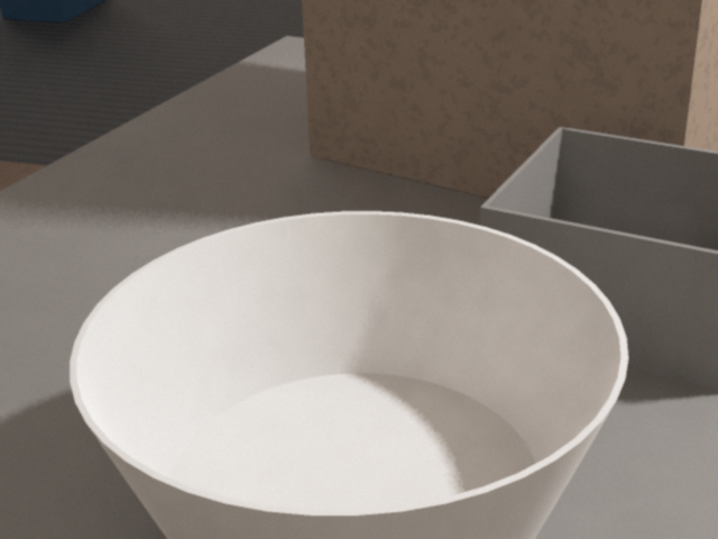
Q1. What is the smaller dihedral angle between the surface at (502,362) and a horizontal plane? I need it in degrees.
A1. 71

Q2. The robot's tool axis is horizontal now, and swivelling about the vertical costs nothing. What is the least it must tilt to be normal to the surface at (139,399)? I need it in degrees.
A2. 19

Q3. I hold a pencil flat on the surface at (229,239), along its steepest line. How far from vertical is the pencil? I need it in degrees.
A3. 19

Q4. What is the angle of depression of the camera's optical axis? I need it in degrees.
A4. 29

